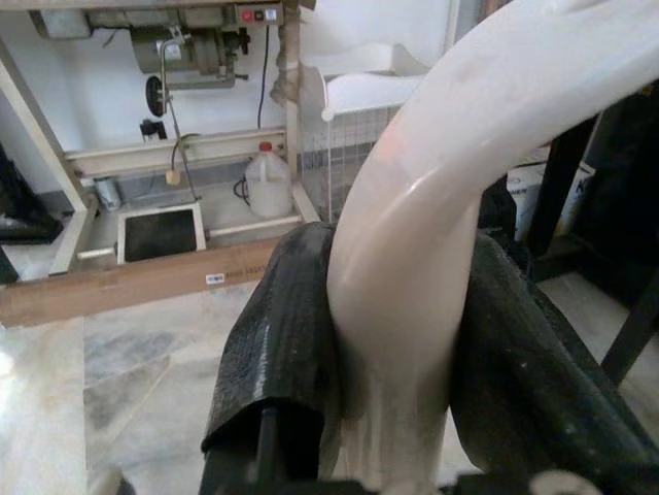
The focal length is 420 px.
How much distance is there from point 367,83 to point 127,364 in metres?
0.916

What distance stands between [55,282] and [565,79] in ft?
4.182

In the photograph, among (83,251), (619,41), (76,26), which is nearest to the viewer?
(619,41)

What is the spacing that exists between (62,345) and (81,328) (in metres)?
0.060

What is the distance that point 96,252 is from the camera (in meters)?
1.229

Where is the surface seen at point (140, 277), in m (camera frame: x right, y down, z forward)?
(-0.507, 0.101, 1.111)

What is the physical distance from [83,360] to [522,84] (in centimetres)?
116.0

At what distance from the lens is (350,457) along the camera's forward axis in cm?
8.0

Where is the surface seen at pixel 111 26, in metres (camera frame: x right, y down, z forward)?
(-0.509, -0.497, 0.972)

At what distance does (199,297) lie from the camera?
1159 millimetres

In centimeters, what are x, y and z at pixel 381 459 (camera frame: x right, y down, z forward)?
(1.0, 4.2, 7.9)

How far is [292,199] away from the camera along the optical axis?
144.0cm

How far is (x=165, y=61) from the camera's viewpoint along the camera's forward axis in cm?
118.8

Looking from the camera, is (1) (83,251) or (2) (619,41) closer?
(2) (619,41)

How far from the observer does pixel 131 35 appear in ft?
3.714

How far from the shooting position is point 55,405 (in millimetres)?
908

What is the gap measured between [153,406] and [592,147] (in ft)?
4.154

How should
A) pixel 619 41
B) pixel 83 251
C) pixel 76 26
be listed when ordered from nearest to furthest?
pixel 619 41 → pixel 76 26 → pixel 83 251

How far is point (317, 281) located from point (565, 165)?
102.2 cm

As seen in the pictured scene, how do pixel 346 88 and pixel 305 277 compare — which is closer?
pixel 305 277

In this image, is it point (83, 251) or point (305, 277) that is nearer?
point (305, 277)

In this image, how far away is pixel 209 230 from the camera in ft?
4.341

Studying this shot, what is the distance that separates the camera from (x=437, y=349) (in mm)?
64
